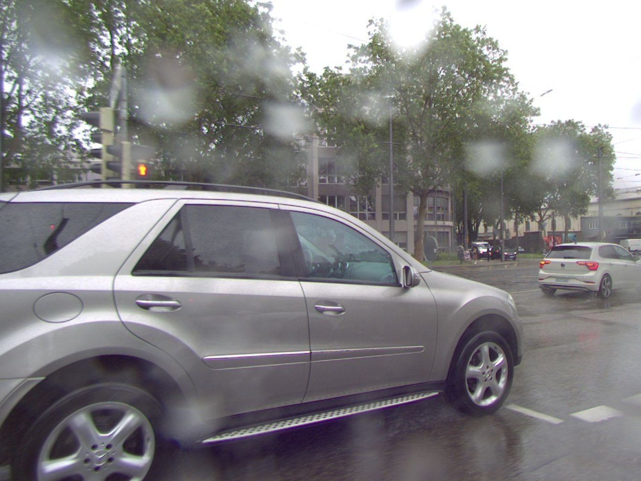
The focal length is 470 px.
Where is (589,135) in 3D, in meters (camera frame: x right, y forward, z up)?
(37.34, 61.56, 14.01)

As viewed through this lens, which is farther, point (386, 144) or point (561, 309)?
point (386, 144)

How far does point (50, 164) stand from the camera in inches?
1209

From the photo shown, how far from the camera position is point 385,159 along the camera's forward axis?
3795 cm

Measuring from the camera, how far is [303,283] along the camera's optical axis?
3.11 metres

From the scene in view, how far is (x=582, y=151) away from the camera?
59472 mm

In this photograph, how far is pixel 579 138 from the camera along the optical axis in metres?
58.3

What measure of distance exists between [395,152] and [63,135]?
23.5 metres

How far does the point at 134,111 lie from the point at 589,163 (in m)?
59.7

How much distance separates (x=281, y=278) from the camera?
3.00 metres

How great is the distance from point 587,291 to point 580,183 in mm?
58784

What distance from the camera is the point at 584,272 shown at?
1106 cm

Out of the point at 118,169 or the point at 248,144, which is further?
the point at 248,144

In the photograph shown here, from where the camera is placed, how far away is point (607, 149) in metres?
60.1

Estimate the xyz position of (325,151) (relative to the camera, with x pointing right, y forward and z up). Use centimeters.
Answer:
(66, 5252, 960)

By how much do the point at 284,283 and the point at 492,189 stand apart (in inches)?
2939

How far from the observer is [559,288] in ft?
37.2

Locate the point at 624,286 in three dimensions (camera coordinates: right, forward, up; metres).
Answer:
(8.64, 12.58, -1.25)

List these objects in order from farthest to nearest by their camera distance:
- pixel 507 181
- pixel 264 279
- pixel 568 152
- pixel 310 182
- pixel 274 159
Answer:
pixel 507 181, pixel 568 152, pixel 310 182, pixel 274 159, pixel 264 279

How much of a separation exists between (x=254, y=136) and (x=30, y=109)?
51.1ft

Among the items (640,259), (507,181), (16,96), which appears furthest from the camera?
(507,181)

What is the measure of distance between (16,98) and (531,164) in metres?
57.4

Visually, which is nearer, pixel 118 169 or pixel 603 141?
pixel 118 169
